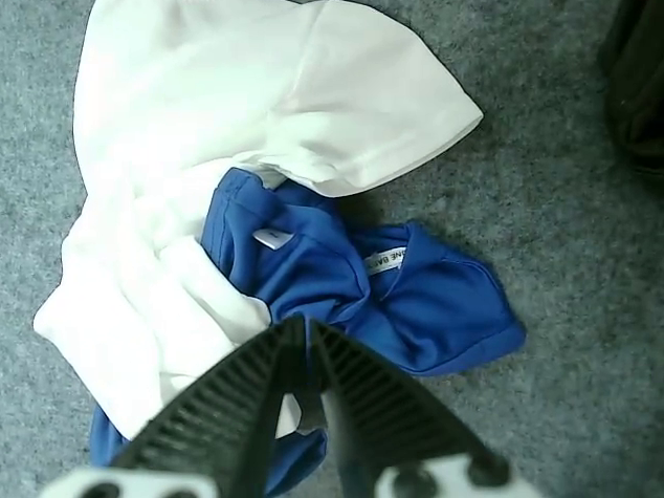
<question>How far is the blue shirt at pixel (344,285) from me, looking through this camera? No need to be exact.</question>
<answer>23 centimetres.</answer>
<question>What distance is point (427,158) from the camera at? No need to be exact.</question>
<answer>24 centimetres.</answer>
<question>From the camera's point of view, is point (575,324) more than 11 centimetres away?</question>
<answer>Yes.</answer>
<question>Report the depth value at point (373,464). No need to be exact.</question>
<answer>8 centimetres.</answer>
<question>Tell me how far into the scene point (364,189) sits, measured from the camera. No need to be exact.</question>
<answer>24 centimetres.</answer>
<question>How far off is point (246,149) from whoever took this picture? No need to be exact.</question>
<answer>25 centimetres.</answer>
